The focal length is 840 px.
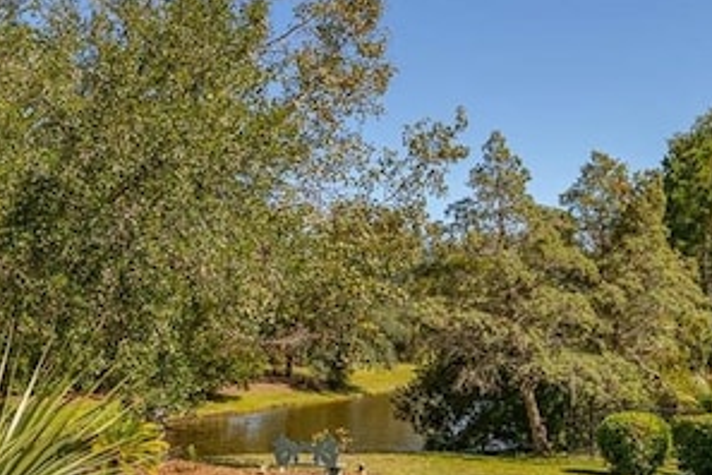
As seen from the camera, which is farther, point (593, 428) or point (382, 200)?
point (593, 428)

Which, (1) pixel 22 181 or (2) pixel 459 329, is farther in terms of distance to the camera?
(2) pixel 459 329

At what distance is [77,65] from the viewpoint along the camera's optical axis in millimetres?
8573

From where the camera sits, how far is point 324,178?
13.0m

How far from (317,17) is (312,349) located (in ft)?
19.0

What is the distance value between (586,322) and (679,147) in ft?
80.5

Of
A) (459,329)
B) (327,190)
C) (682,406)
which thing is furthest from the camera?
(682,406)

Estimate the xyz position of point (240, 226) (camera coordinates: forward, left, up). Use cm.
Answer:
(856, 117, 10)

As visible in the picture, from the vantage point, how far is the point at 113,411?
364cm

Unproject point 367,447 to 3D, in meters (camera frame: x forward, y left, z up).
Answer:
(22.35, -0.32, -5.68)

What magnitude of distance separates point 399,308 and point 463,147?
3318 millimetres

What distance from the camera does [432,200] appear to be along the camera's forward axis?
14986 millimetres

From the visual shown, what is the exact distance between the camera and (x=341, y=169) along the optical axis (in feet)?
43.6

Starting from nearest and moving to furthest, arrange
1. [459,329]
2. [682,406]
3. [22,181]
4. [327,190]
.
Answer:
[22,181]
[327,190]
[459,329]
[682,406]

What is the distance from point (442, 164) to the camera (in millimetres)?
14704

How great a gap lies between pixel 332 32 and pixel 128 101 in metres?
7.71

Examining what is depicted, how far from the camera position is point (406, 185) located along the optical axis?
1439 cm

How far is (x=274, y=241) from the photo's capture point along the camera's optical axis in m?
10.2

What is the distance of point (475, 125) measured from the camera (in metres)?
16.0

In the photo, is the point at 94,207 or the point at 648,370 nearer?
the point at 94,207

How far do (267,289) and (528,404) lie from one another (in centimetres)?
943

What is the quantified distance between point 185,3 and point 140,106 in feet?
4.84

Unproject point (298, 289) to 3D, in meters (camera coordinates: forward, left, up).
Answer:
(11.32, 0.78, -0.71)
